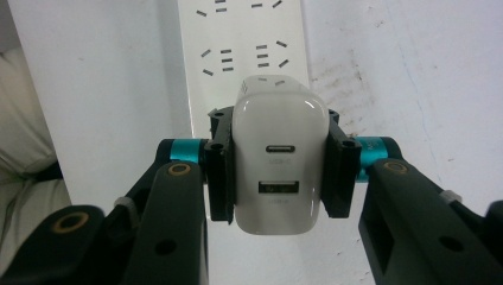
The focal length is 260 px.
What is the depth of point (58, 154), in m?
0.218
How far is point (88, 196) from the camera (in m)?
0.218
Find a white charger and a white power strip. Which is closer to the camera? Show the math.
White charger: at (280, 115), depth: about 8.7 cm
White power strip: at (243, 35), depth: about 18.1 cm
Comparison: 8.7 < 18.1
Closer to the camera: white charger
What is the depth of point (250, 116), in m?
0.088
